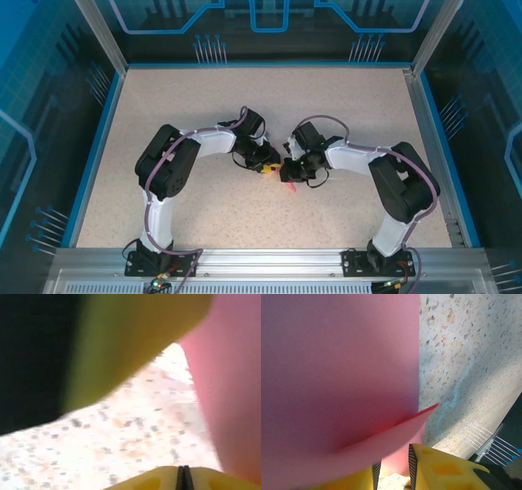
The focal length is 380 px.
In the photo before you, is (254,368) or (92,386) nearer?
(92,386)

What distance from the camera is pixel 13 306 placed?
0.136 ft

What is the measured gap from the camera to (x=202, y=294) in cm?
6.7

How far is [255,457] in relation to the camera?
0.320ft

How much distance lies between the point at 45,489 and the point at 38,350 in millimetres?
138

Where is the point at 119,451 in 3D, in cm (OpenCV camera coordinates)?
(-0.3, 1.9, 13.2)

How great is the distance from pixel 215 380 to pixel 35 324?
63mm

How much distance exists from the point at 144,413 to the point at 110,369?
0.227ft

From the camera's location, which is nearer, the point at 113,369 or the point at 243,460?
the point at 113,369

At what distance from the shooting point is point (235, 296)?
8.5 centimetres

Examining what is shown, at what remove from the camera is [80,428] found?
0.141 meters

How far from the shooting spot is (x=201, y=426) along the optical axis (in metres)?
0.106

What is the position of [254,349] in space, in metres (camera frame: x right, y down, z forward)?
(0.029, -0.010, 0.087)

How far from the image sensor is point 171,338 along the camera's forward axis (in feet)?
0.207

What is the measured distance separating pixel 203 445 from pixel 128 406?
0.027 m

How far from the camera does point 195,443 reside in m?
0.109

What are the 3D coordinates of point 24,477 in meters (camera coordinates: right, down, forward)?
(-0.046, 0.037, 0.179)

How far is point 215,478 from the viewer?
0.269 feet

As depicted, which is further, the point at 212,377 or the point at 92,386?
the point at 212,377

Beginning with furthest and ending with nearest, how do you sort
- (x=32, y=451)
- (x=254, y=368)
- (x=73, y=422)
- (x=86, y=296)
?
1. (x=32, y=451)
2. (x=73, y=422)
3. (x=254, y=368)
4. (x=86, y=296)

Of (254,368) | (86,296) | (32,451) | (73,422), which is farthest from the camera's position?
(32,451)
